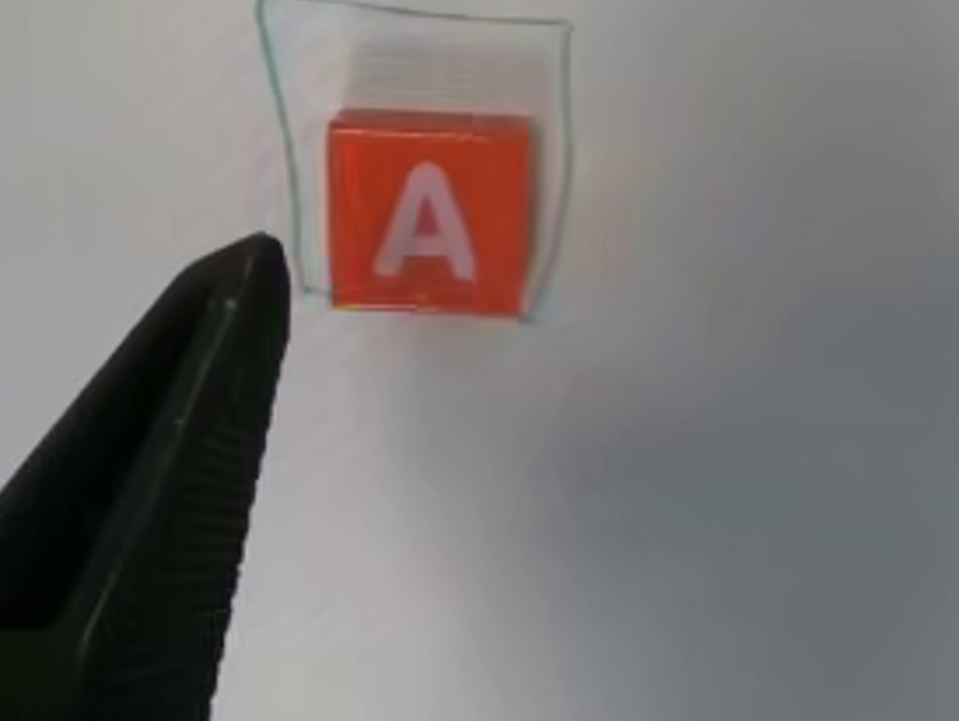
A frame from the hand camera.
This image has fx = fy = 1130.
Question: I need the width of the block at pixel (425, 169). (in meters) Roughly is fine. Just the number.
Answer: 0.03

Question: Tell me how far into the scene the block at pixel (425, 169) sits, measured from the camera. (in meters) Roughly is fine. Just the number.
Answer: 0.17

